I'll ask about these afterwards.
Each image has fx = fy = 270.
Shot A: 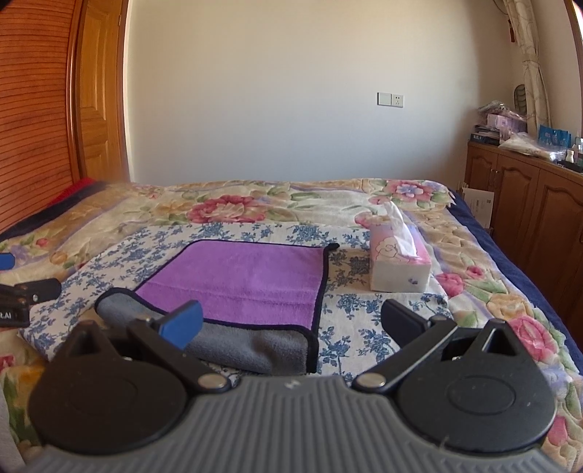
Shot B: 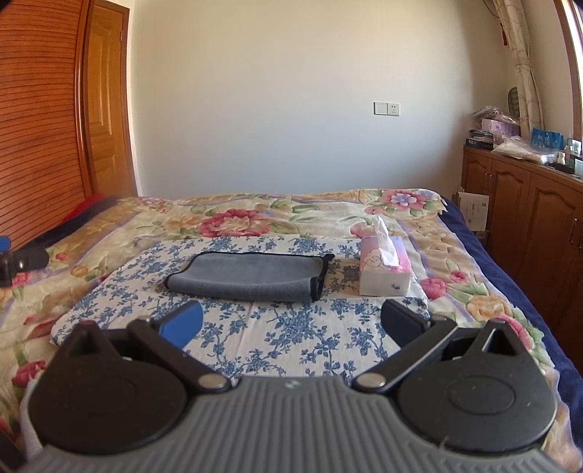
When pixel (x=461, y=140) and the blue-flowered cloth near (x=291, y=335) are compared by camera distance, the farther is pixel (x=461, y=140).
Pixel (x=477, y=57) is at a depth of 110.9 cm.
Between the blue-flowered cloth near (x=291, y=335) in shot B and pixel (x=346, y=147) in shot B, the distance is 138.3 cm.
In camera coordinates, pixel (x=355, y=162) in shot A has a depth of 148.8 cm.
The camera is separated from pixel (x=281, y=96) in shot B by 143.5 cm.
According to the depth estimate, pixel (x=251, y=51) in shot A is 128.1 cm from the camera.
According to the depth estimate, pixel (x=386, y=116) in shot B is 139.5 cm from the camera.
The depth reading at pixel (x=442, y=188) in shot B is 150.2 cm.
